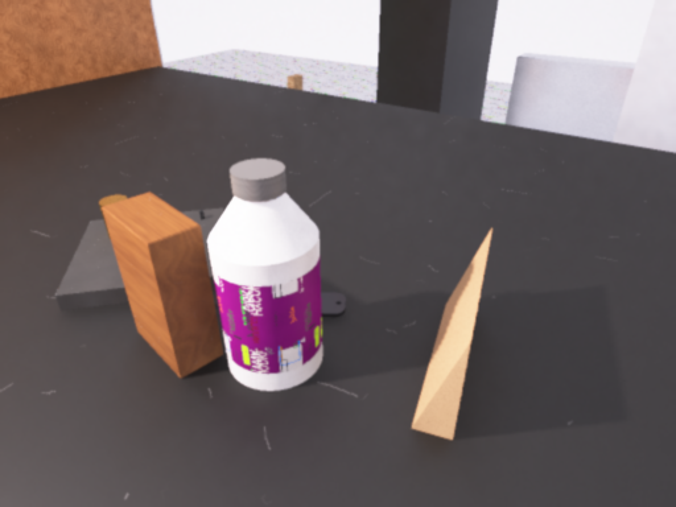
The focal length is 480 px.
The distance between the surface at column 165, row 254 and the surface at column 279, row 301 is 0.070 m.
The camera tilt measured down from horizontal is 32°.
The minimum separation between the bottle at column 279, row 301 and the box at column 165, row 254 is 0.004 m.
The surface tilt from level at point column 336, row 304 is 1°.
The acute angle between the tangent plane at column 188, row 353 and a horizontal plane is 90°.
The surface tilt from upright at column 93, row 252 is 90°.
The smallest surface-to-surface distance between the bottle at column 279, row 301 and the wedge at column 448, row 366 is 0.070 m.
